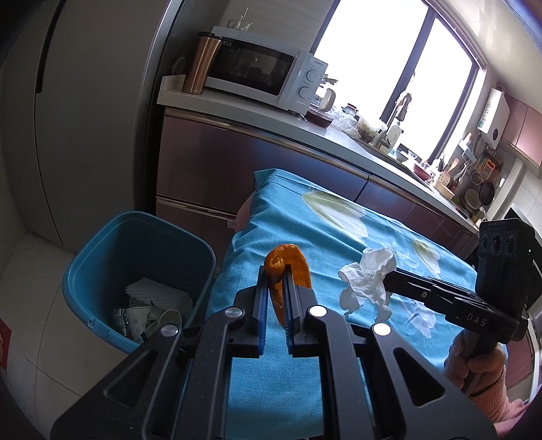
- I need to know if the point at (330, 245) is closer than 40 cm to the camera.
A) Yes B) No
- A
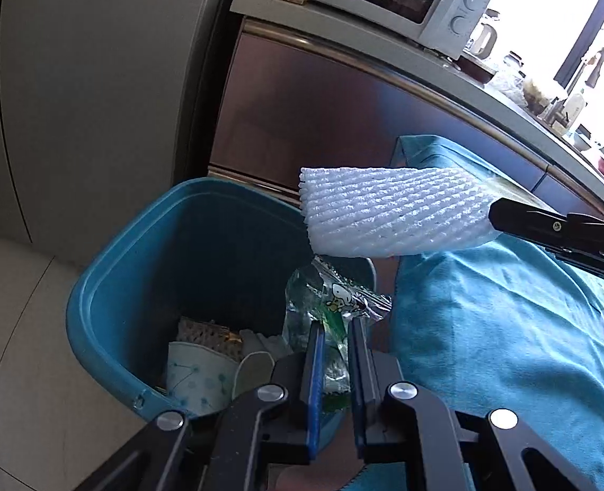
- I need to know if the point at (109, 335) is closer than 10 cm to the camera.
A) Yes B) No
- B
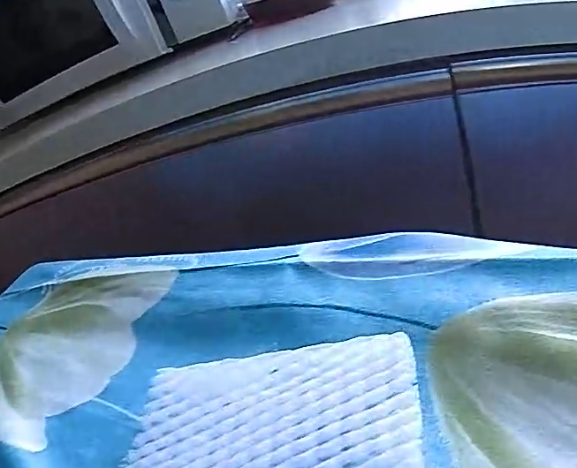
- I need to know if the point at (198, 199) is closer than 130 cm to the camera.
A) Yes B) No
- A
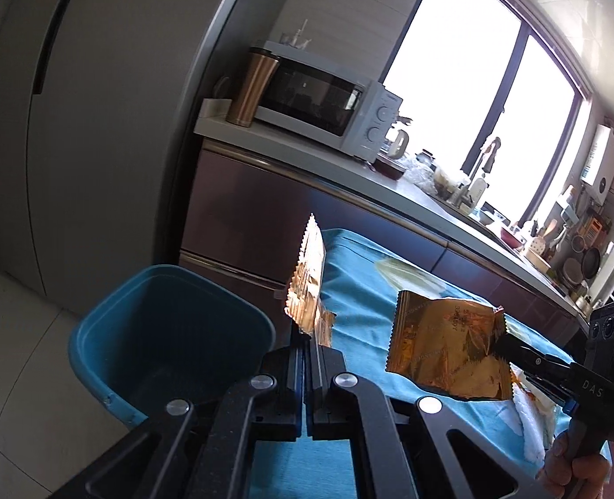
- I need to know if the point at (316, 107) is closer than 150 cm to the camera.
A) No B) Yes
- B
